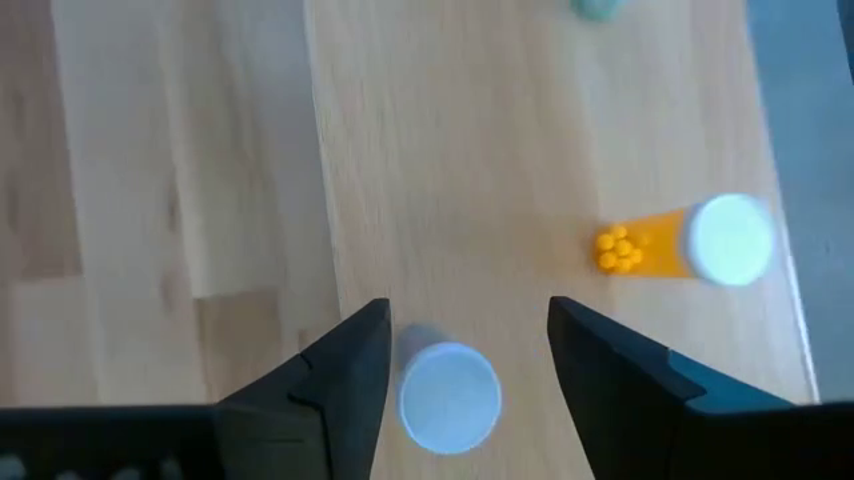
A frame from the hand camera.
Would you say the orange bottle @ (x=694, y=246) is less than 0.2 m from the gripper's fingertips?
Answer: yes
